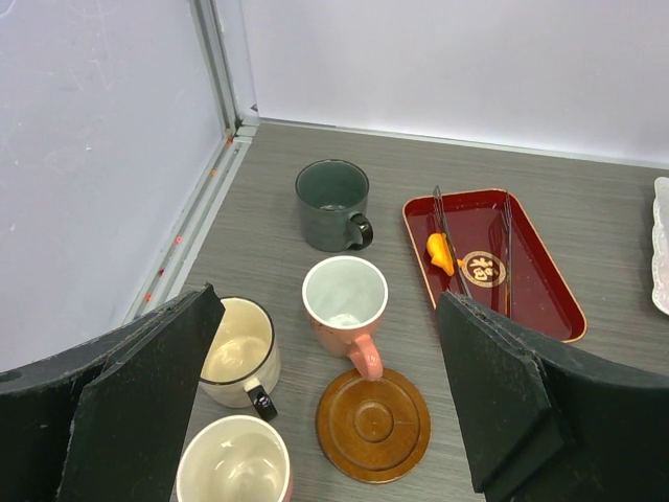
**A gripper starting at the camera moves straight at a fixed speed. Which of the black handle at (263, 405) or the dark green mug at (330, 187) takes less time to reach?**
the black handle

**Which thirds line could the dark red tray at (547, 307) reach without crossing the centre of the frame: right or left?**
right

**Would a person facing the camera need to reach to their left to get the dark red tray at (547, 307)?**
yes

